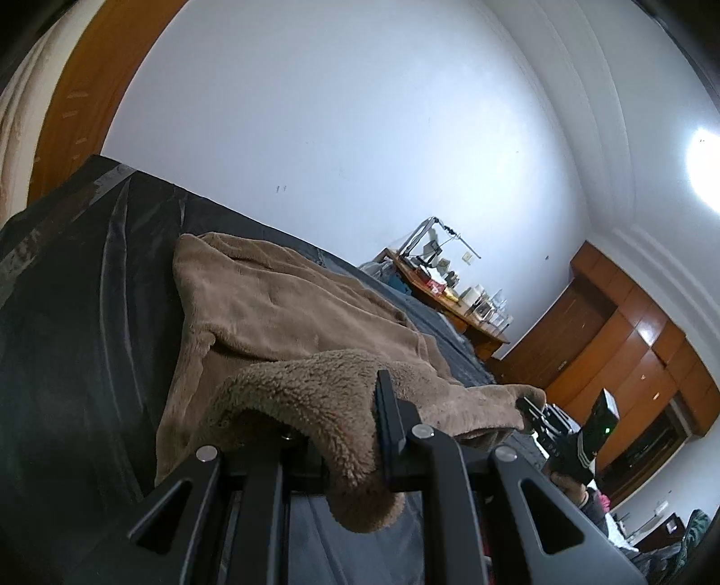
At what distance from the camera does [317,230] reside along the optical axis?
1814 millimetres

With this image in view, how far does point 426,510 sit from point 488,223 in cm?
257.8

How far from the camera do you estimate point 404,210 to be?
6.260ft

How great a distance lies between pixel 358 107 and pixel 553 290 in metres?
3.714

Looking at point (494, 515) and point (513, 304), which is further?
point (513, 304)

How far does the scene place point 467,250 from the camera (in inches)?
91.70

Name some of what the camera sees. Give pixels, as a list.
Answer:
- dark cover (81, 315)

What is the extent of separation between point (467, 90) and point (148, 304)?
215.7cm

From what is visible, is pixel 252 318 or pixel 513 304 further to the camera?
pixel 513 304

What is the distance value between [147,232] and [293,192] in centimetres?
143.8

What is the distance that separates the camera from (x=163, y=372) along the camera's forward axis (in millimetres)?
191

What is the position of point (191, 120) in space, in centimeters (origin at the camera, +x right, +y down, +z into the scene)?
(-95.1, -105.4, 110.3)

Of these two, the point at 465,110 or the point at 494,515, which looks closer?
the point at 494,515

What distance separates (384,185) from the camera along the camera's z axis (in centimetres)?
173.9

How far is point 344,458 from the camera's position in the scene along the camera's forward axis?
7.0cm

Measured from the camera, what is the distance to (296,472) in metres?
0.067

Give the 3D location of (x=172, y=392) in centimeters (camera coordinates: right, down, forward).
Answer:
(-14.0, 6.8, 16.7)

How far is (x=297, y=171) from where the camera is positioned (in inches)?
59.95
